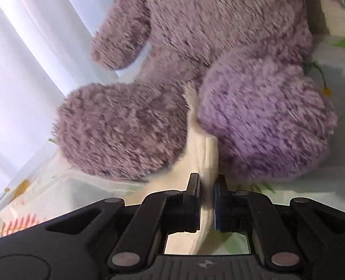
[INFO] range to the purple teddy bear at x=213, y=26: 22.1 centimetres
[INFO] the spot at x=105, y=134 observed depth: 20.9 centimetres
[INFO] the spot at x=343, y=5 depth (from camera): 22.1 centimetres
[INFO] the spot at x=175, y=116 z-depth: 22.2 centimetres
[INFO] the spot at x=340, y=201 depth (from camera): 14.2 centimetres
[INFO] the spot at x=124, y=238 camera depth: 6.9 centimetres
